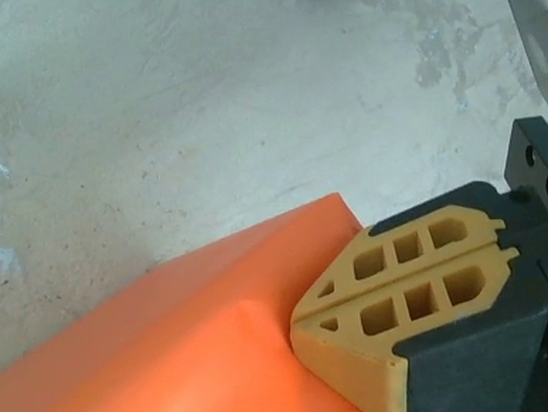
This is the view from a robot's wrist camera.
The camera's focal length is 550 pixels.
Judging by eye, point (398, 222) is 0.165 m from the camera.
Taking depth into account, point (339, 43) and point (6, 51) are 0.234 m apart.
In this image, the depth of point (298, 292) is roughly 0.168 m.
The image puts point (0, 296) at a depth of 0.255 m.
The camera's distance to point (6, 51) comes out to 0.278 m.
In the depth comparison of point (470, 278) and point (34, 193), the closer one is point (470, 278).
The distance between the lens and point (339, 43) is 0.421 m.
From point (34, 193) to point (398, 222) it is 0.189 m.
